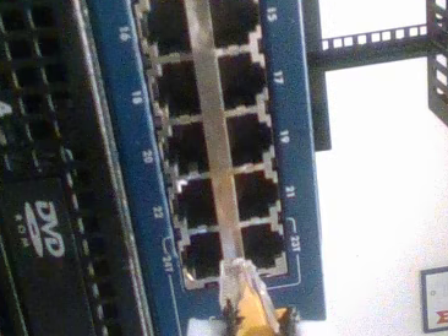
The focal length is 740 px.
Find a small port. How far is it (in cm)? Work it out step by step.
Position in the image: (242, 80)
Edges: (239, 54), (246, 104)
Size in the image = √((246 - 239)² + (104 - 54)²) = 50 px
True size ≈ 1.1 cm
Depth = focal length · true size / size in the image = 740 · 1.1 / 50 = 16.3 cm
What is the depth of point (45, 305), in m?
0.168
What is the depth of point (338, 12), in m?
2.762
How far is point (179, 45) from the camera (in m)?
0.160
